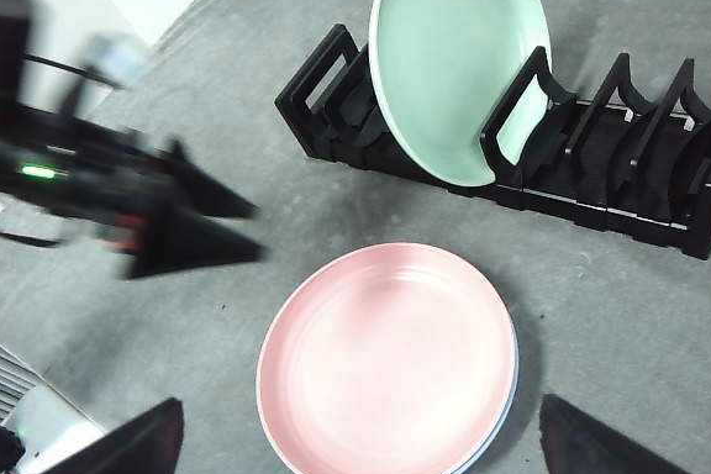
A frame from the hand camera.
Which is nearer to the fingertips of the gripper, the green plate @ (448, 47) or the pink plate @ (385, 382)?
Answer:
The pink plate.
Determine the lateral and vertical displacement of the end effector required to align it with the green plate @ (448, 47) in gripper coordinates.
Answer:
2.8 in right and 3.3 in up.
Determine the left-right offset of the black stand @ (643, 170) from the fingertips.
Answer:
7.6 in right.
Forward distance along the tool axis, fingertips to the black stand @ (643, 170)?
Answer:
11.1 in.
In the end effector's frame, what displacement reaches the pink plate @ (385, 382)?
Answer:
0.7 in right, 6.1 in down and 10.5 in forward.
